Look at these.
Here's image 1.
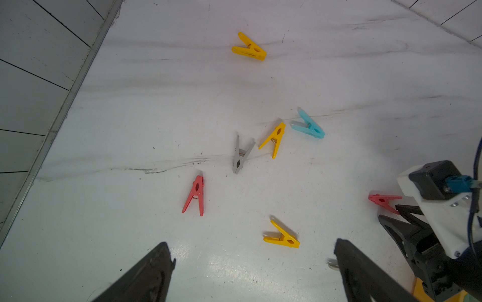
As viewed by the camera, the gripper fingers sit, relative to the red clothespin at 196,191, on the right.
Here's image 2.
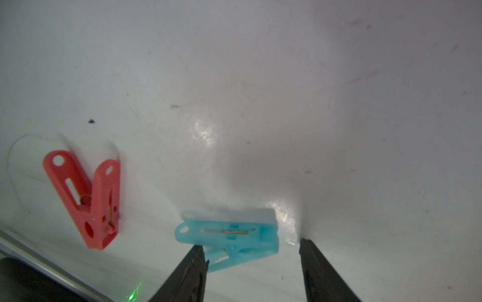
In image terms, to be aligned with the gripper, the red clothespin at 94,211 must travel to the right.
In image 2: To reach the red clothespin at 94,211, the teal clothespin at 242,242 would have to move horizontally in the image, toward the left.
